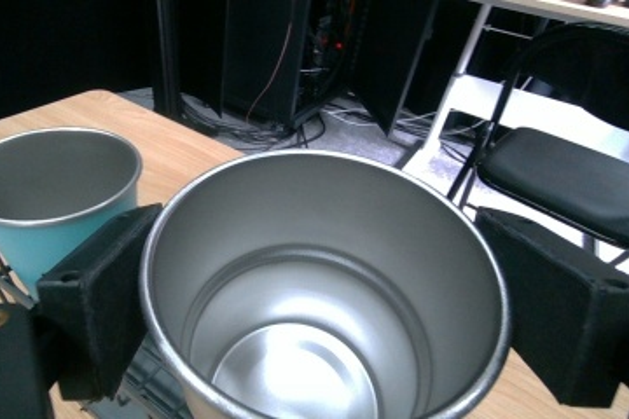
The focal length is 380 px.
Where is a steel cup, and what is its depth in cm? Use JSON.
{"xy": [327, 288], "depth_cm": 12.5}
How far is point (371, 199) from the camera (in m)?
0.105
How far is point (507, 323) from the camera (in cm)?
7.1
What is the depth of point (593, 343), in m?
0.061
